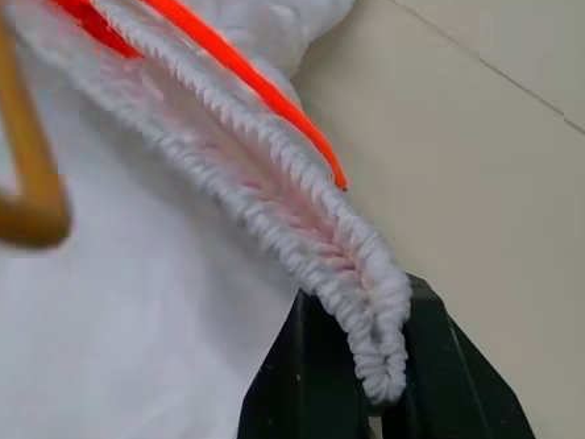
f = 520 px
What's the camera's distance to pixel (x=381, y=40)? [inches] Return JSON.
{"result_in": 9.9}

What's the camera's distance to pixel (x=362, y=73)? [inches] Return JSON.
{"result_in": 9.4}

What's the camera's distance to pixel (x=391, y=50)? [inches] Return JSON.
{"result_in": 9.8}

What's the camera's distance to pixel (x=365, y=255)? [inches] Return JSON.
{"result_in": 2.7}

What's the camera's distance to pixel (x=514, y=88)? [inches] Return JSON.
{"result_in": 9.6}

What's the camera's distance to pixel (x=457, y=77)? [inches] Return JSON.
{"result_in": 9.7}

